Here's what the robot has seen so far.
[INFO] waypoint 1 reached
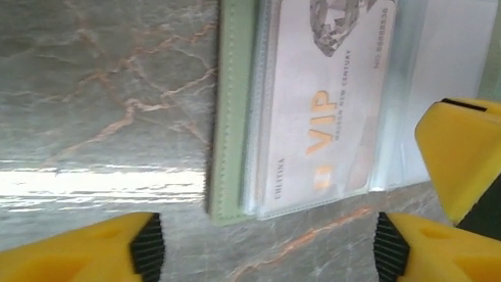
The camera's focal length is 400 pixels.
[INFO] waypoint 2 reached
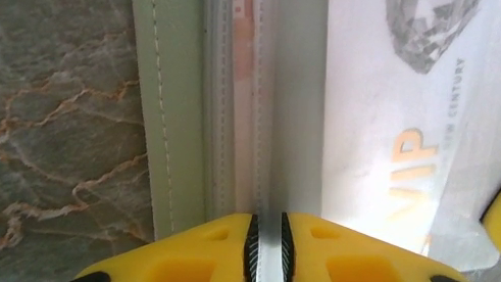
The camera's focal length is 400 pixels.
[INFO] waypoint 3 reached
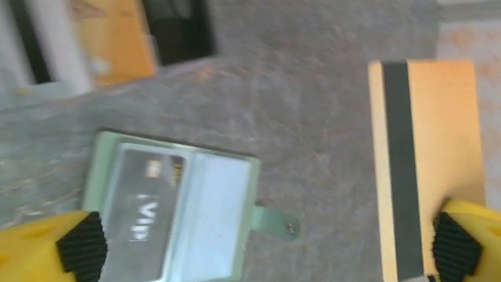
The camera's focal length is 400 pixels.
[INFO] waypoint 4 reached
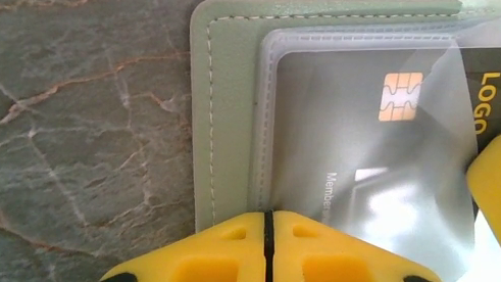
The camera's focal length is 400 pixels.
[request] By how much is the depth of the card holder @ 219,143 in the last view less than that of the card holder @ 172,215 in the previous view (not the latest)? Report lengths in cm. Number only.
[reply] 20.6
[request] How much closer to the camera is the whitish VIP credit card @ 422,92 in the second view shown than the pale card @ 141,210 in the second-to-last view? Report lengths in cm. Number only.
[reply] 18.2
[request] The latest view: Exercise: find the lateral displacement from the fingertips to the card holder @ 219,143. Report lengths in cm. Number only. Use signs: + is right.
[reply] -1.0
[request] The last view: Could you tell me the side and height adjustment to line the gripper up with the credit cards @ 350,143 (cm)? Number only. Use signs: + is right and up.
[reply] (+1.9, +1.9)
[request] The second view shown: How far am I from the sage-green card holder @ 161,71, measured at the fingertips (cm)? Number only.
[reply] 4.5
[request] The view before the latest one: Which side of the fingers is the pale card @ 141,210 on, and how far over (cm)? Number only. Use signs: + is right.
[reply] -8.7
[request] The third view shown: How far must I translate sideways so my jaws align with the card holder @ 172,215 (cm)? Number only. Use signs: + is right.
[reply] -7.0
